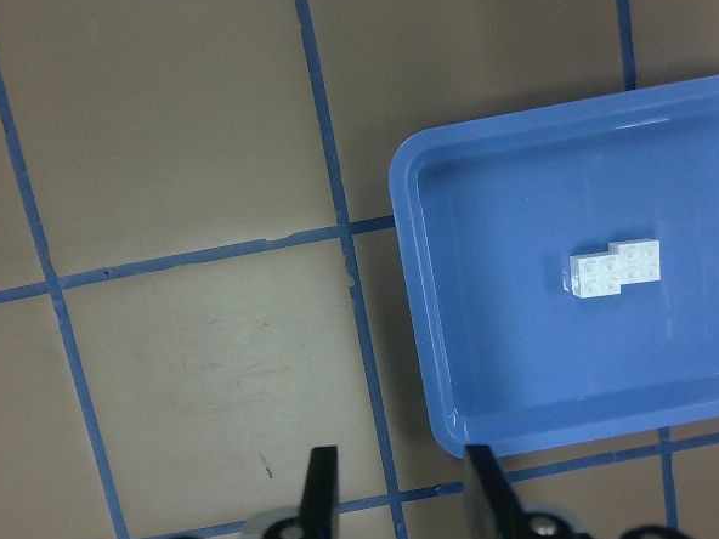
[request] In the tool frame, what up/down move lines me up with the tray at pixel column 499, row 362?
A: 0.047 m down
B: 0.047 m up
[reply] A
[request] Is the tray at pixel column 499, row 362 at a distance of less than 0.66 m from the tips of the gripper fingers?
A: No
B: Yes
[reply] B
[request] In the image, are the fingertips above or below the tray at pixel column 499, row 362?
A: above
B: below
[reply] B
